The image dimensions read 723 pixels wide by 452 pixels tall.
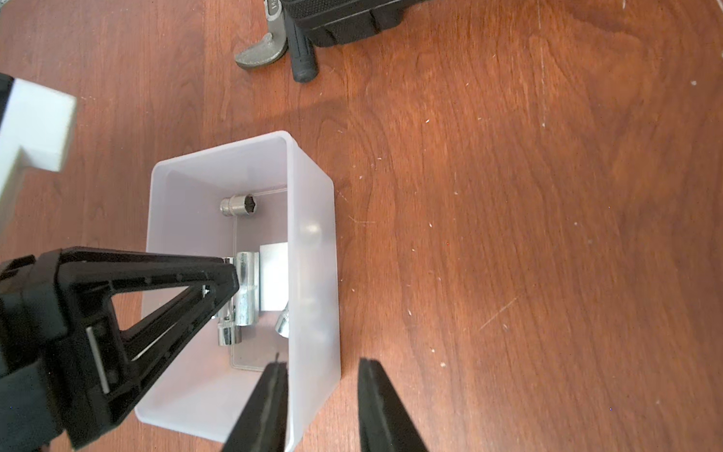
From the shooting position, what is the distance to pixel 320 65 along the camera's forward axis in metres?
0.248

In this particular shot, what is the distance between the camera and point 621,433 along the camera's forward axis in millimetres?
177

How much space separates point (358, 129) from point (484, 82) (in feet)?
0.280

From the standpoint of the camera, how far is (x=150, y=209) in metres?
0.195

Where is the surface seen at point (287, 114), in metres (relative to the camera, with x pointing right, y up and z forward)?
(-0.061, 0.085, 0.255)

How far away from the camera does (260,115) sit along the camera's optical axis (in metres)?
0.265

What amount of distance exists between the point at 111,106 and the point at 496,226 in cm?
42.3

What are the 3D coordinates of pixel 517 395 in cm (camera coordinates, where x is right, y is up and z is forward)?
(8.0, -8.2, 19.0)

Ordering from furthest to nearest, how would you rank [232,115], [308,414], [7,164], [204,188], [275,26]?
[232,115]
[275,26]
[204,188]
[308,414]
[7,164]

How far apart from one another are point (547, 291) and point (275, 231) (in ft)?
0.577

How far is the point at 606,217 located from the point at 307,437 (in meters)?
0.213

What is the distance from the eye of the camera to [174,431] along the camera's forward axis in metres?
0.263

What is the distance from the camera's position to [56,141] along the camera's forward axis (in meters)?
0.122

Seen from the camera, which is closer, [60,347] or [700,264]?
[60,347]

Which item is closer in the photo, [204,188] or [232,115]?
[204,188]

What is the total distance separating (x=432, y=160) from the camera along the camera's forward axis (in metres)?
0.214

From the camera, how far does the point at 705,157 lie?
17.7 cm

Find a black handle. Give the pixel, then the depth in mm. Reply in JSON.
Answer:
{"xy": [304, 56], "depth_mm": 241}
